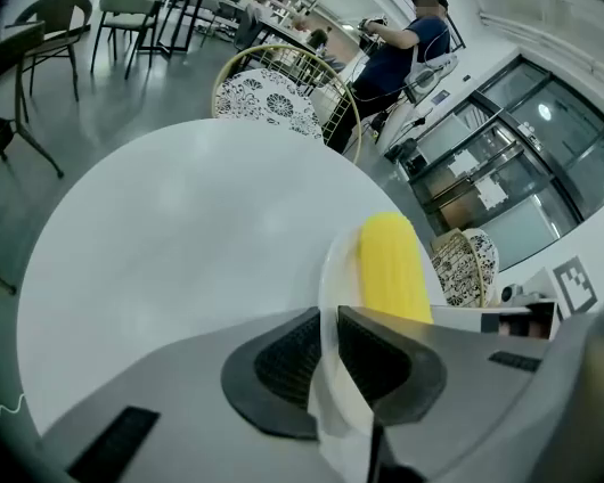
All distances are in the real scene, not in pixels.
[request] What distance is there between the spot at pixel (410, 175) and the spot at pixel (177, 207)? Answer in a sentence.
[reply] The spot at pixel (410, 175) and the spot at pixel (177, 207) are 4.44 metres apart.
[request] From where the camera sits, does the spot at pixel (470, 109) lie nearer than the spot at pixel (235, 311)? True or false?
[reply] false
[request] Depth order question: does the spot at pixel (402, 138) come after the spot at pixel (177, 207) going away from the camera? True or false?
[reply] true
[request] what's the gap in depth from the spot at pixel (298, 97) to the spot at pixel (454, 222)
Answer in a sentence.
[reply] Behind the spot at pixel (298, 97), at a greater camera distance, sits the spot at pixel (454, 222), by 2.04 metres.
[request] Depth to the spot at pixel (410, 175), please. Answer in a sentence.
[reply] The estimated depth of the spot at pixel (410, 175) from the camera is 3.36 metres.
